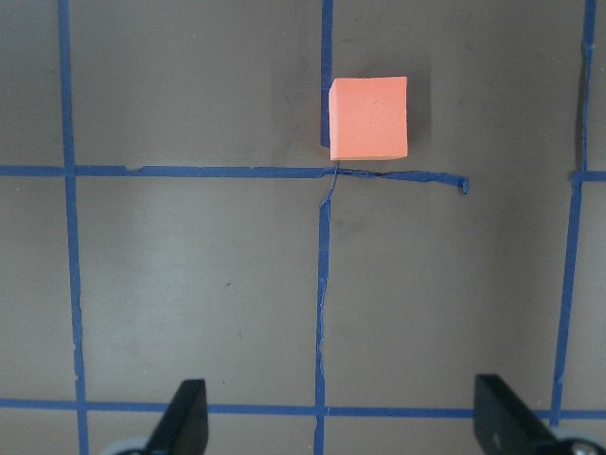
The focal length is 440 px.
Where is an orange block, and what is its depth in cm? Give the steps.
Pixel: (366, 108)
Edge pixels: (367, 79), (368, 160)
Apparent span = sqrt((368 - 367)^2 + (160 - 79)^2) = 81 px
Physical span ≈ 6.3 cm
Distance = focal length * physical span / apparent span = 440 * 6.3 / 81 = 34.2 cm
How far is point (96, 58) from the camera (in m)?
0.406
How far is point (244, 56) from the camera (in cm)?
40.4
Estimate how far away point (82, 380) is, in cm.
44.8
